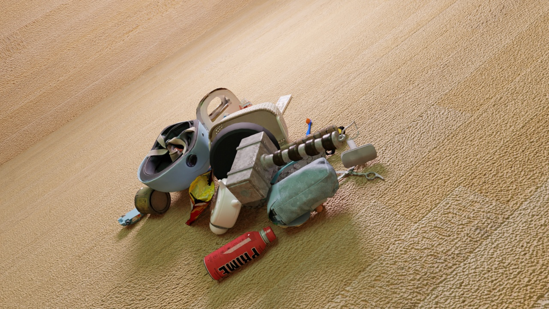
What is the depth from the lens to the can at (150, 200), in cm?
127.7
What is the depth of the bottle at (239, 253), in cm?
93.6
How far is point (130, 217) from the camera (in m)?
1.300
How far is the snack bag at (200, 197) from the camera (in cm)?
111.3
